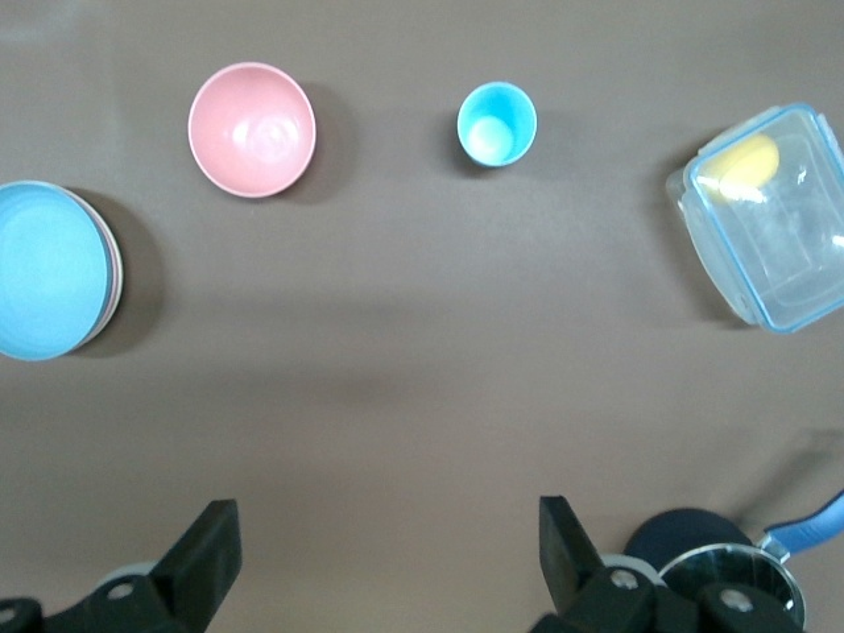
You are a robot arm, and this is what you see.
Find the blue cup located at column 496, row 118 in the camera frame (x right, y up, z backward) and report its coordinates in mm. (78, 221, -560)
